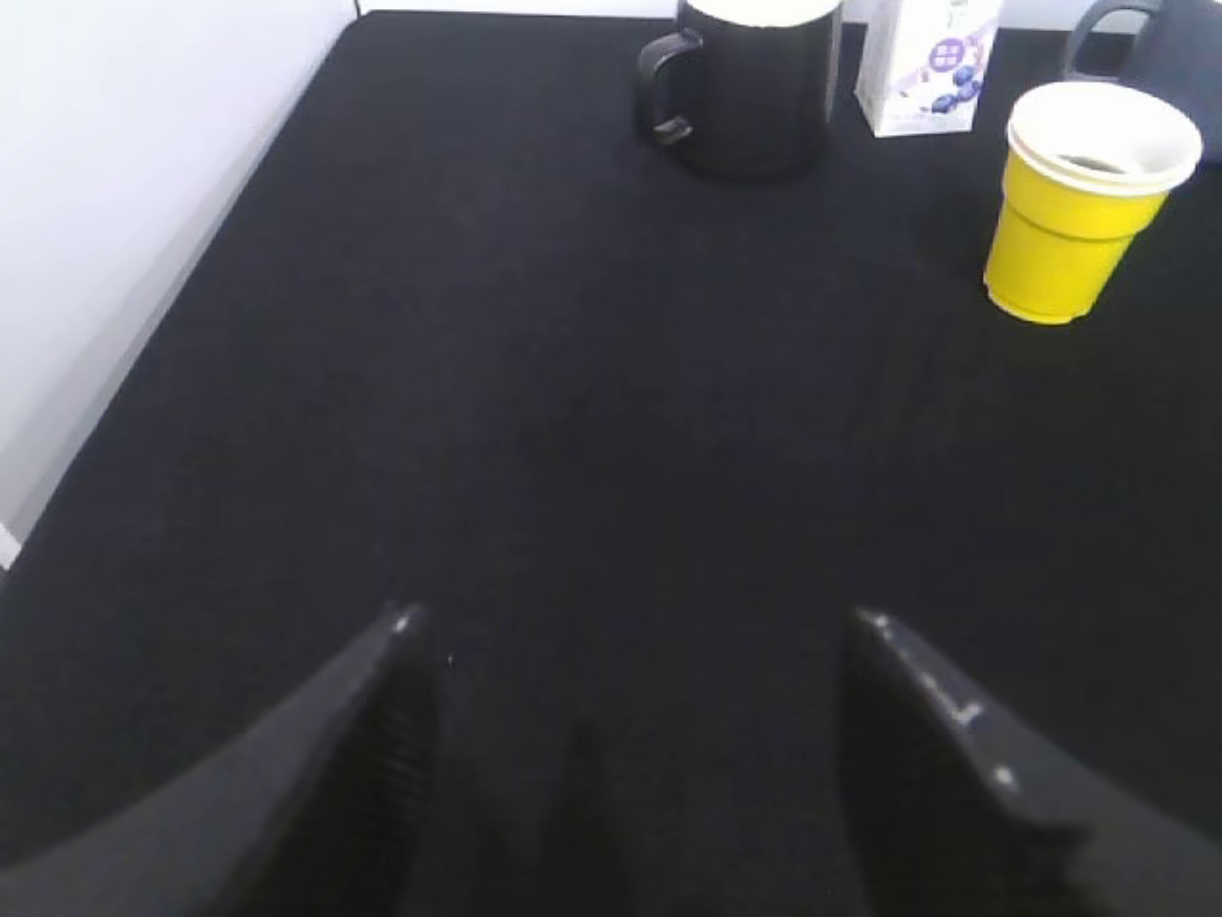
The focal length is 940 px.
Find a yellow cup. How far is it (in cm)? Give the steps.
Position in the image: (1081, 203)
Endpoints: (1007, 147), (1132, 241)
Apparent size = √((1132 − 1007)² + (241 − 147)²) = 156 px
Physical size ≈ 6.4 cm
Distance from the camera = focal length × physical size / apparent size = 940 × 6.4 / 156 = 38.6 cm
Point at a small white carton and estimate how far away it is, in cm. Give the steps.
Position in the image: (927, 63)
Endpoints: (860, 69), (986, 69)
Apparent size = 986 − 860 = 126 px
Physical size ≈ 6.8 cm
Distance from the camera = focal length × physical size / apparent size = 940 × 6.8 / 126 = 50.7 cm
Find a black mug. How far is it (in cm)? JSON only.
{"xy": [755, 86], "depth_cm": 46.8}
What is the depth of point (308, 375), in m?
0.406
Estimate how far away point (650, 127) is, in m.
0.488
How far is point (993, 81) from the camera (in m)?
0.566
